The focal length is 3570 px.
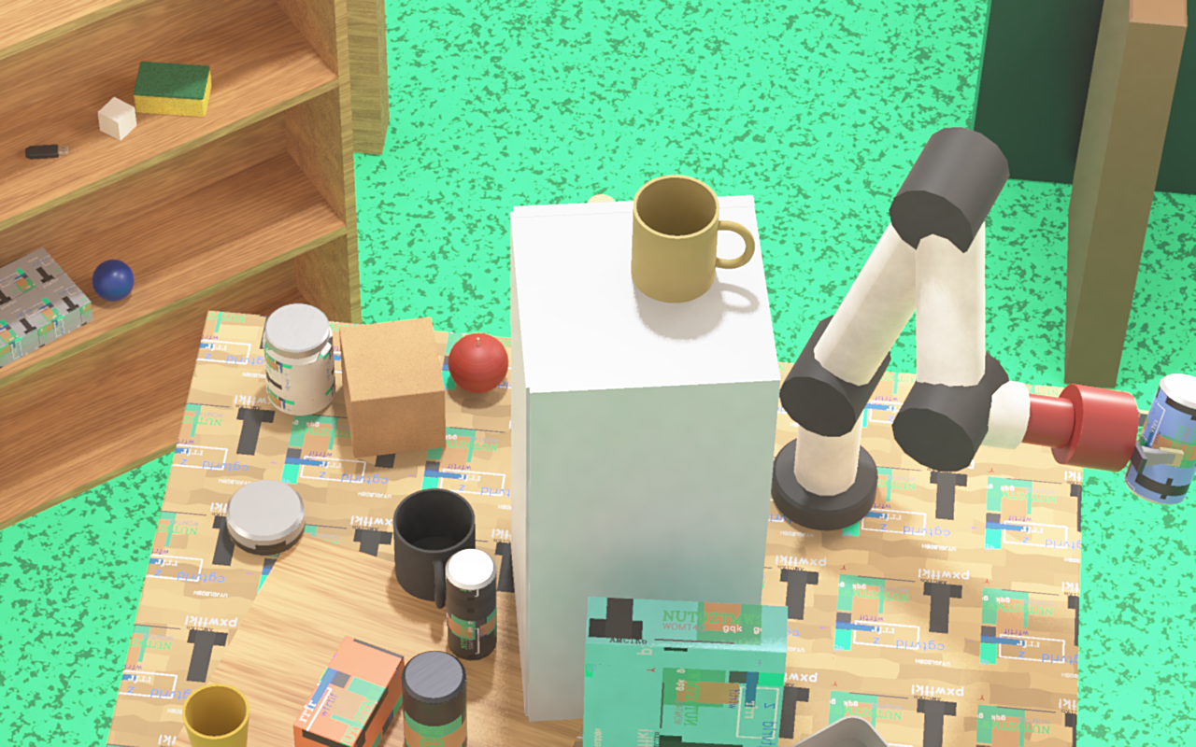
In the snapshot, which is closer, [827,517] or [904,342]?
[827,517]

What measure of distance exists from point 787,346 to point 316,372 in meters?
1.34

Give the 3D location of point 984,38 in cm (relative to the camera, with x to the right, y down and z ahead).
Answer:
(56.6, -49.0, 522.3)

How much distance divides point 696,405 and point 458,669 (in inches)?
17.60

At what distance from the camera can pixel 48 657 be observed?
4778mm

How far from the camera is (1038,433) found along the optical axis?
357.4 centimetres

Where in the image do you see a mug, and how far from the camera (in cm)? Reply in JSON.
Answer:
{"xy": [679, 239], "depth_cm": 334.4}

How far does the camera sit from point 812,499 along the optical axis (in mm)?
3900

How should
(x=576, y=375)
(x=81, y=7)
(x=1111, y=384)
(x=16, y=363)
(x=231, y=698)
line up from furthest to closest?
(x=1111, y=384) > (x=16, y=363) > (x=81, y=7) > (x=231, y=698) > (x=576, y=375)

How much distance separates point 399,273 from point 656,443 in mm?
1875

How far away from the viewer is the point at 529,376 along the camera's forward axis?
10.988ft

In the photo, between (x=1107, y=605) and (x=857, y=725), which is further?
(x=1107, y=605)

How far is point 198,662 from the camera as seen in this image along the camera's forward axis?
3787mm

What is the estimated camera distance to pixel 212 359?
406.2 cm

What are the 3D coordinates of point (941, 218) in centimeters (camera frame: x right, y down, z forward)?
(33.5, -15.2, 348.2)

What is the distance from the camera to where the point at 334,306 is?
5082 millimetres

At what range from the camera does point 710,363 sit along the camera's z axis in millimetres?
3364

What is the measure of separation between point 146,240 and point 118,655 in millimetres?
567
